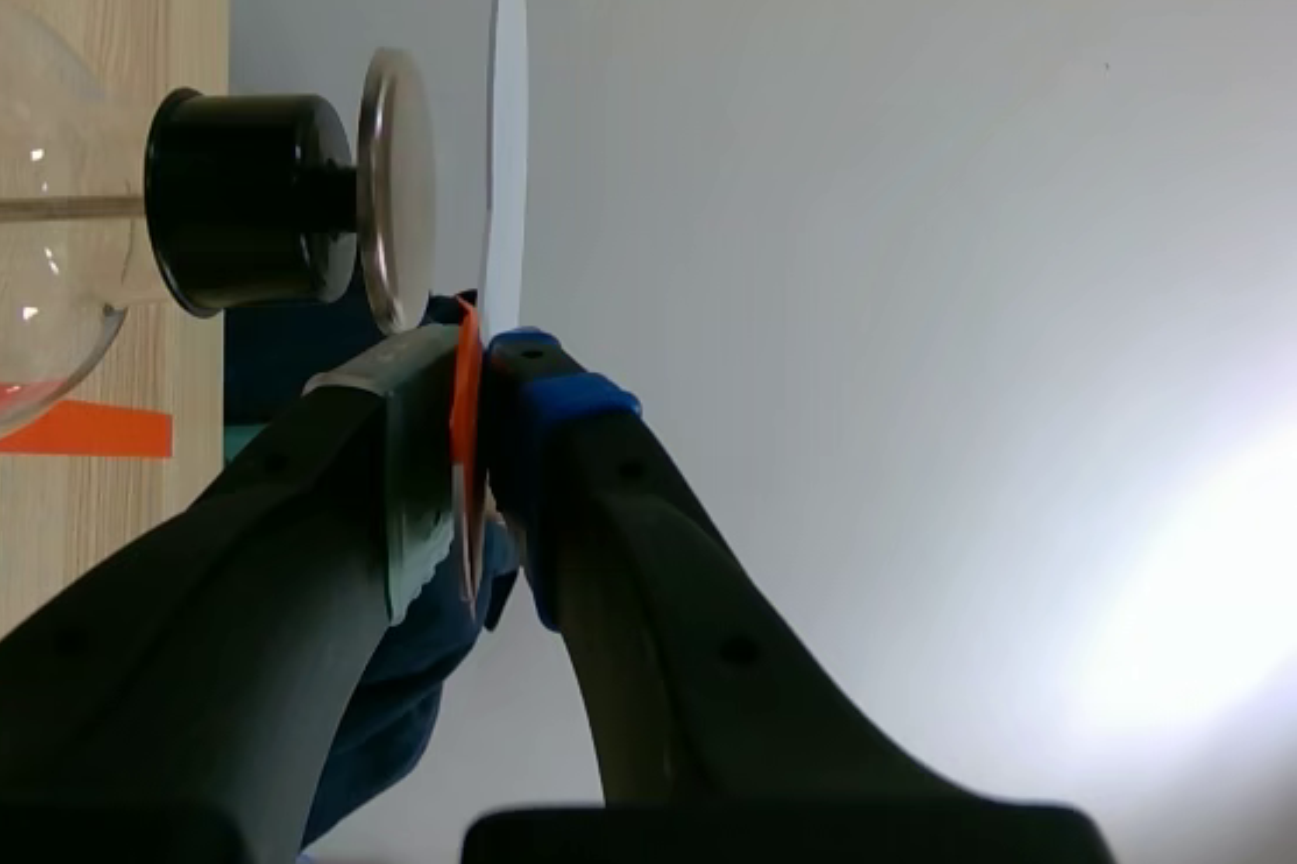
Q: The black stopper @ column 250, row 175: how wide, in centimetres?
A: 3.2
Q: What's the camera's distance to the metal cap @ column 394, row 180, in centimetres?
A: 14.8
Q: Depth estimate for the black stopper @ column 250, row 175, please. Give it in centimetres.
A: 14.0
